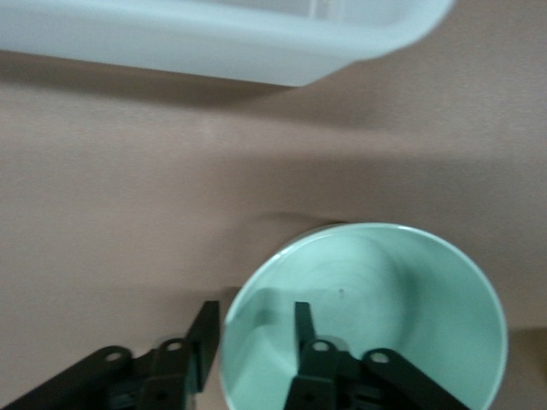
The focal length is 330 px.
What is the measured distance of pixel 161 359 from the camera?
0.361 feet

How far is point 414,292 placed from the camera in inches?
6.97

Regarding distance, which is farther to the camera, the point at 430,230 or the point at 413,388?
the point at 430,230

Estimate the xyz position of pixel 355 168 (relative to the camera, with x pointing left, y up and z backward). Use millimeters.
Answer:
(-40, 20, -167)

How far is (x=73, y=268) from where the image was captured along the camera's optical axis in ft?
0.566

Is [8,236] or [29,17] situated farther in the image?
[8,236]

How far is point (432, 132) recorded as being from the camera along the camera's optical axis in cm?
16.5

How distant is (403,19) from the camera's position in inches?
2.40

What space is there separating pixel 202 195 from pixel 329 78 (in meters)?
0.084

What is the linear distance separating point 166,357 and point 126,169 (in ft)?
0.310

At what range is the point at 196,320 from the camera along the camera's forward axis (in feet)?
0.459

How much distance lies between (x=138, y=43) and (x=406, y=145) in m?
0.127

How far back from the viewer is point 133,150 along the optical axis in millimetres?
161

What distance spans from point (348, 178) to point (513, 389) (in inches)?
6.45

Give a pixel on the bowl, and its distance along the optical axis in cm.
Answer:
(385, 307), 18.2 cm

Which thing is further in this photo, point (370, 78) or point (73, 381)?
point (370, 78)

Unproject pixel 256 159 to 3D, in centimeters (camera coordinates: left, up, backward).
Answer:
(1.0, 2.4, -16.4)

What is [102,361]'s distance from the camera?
0.348ft
